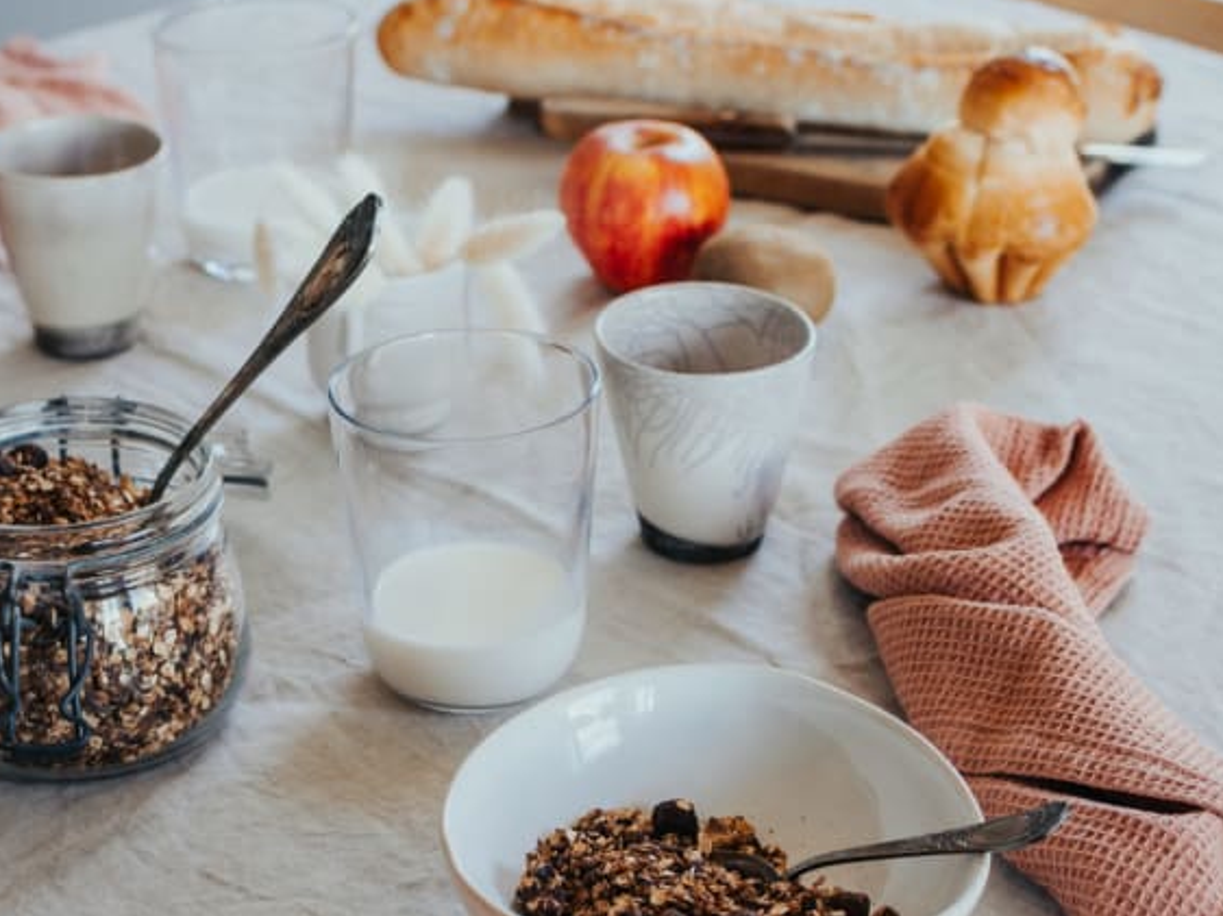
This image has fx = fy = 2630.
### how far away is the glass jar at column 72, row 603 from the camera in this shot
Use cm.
The camera is 78.3 cm from the glass jar at column 72, row 603.

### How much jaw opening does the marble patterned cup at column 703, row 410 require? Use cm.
It's about 6.8 cm across.

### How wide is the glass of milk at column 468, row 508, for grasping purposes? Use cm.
Around 7.7 cm across.

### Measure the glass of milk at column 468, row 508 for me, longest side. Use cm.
Around 12.2 cm long.

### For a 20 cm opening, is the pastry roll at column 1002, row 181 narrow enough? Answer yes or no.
yes

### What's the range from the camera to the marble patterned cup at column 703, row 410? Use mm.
I'd say 894 mm.

